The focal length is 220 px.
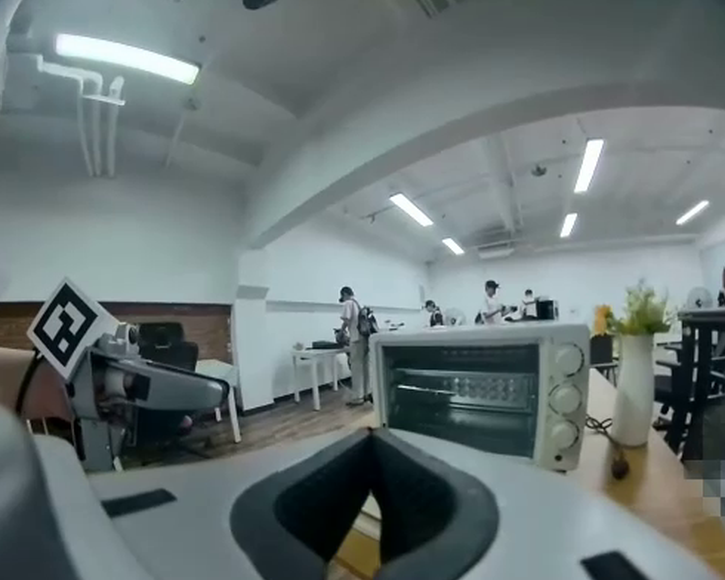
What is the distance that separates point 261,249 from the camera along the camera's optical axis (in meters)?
2.809

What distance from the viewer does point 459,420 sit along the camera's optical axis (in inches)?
14.90

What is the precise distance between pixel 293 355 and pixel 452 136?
3016mm

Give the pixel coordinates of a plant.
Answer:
(635,383)

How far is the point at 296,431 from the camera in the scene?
197.1 centimetres

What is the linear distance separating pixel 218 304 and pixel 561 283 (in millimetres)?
6674

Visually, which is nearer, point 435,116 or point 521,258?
point 435,116

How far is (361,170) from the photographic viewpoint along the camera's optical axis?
1529 mm

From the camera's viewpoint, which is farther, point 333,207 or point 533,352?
point 333,207

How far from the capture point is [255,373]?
2613 millimetres

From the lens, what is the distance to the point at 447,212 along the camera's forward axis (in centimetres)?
455.5

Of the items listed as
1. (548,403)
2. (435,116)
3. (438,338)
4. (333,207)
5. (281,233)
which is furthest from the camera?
(333,207)

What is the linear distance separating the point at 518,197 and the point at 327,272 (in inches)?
158.85

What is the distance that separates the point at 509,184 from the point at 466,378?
14.540ft

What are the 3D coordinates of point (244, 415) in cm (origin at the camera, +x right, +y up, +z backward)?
(-151.3, -153.3, -237.4)

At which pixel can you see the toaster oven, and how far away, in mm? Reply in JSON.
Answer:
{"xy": [484, 391], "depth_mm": 356}

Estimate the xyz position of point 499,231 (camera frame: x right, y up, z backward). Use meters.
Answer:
(3.455, 1.574, -5.114)

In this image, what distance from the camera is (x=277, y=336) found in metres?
3.017

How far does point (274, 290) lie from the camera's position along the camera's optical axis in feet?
9.980
